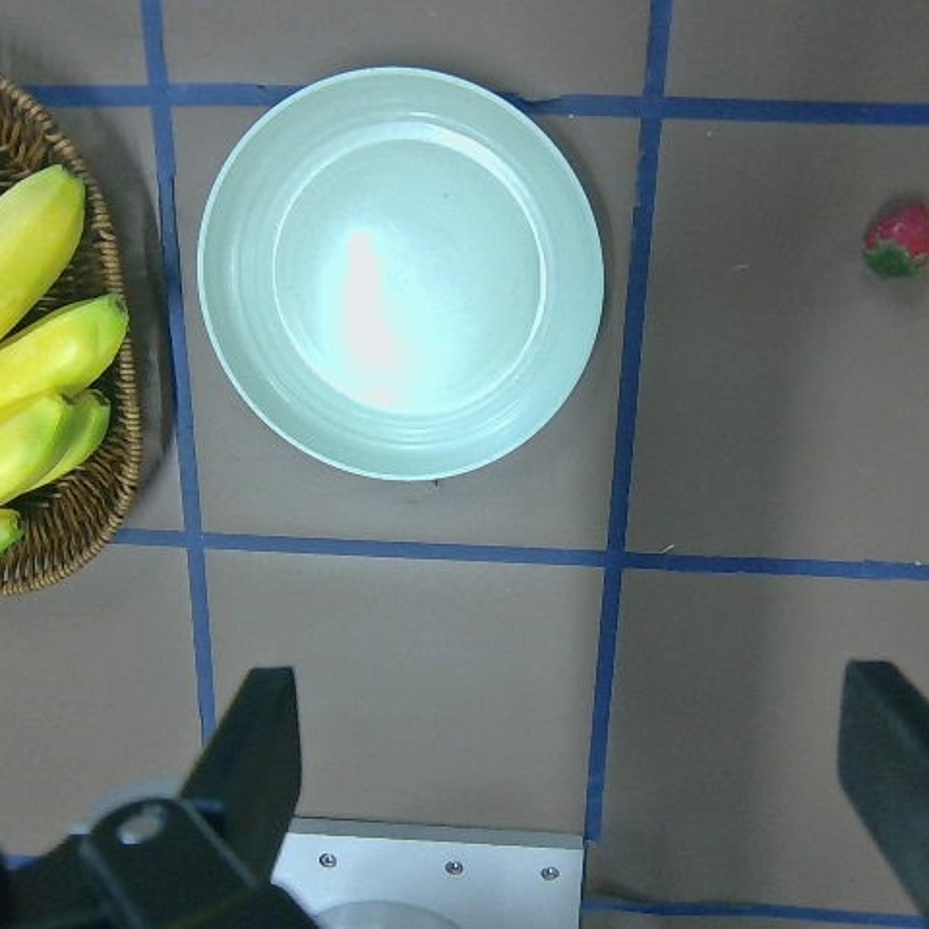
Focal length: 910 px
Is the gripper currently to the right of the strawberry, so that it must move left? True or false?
False.
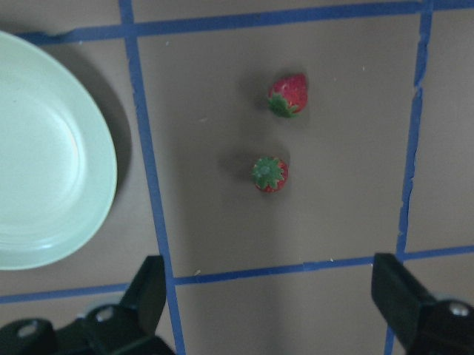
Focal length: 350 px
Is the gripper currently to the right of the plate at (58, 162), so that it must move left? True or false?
True.
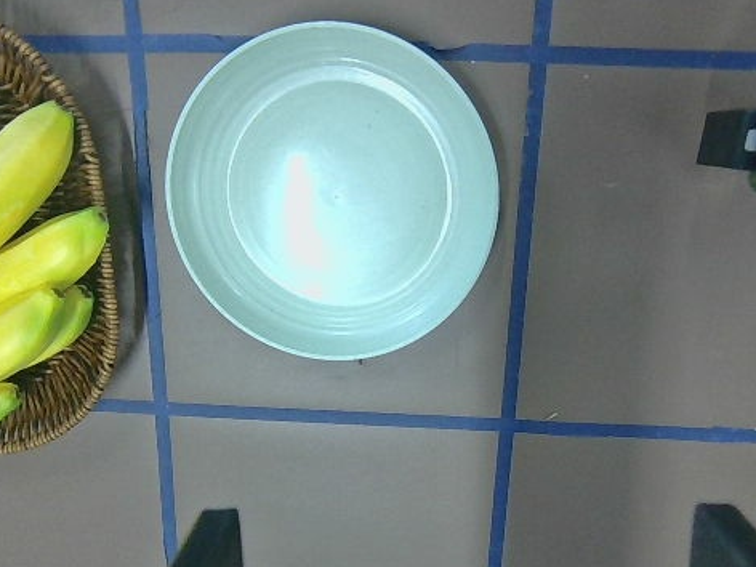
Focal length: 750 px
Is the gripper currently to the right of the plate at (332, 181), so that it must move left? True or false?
True.
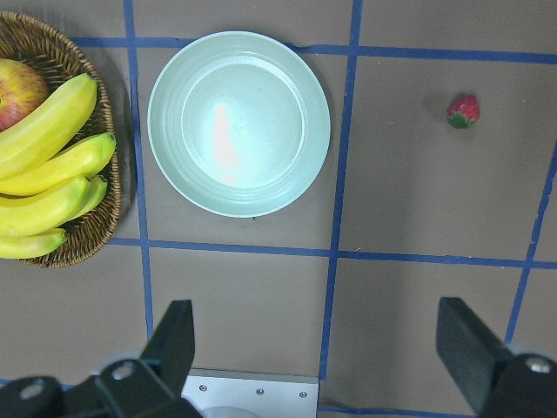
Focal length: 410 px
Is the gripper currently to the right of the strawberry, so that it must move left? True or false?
False.
